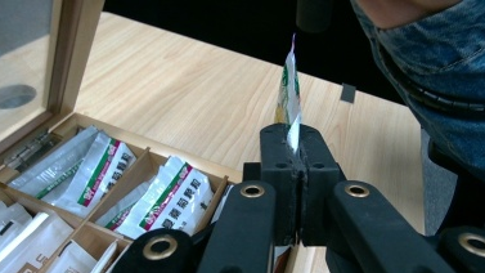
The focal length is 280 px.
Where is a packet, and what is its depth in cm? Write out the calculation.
Pixel: (109, 157)
Edge pixels: (74, 213), (120, 141)
Apparent span = sqrt((120 - 74)**2 + (213 - 141)**2) = 85 px
Actual span ~ 6.4 cm
Depth = focal length * actual span / apparent span = 280 * 6.4 / 85 = 21.1 cm
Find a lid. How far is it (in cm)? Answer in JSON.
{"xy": [45, 28], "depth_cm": 14.6}
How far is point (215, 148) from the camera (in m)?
0.334
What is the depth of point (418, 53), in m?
0.184
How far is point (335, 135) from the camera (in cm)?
37.2
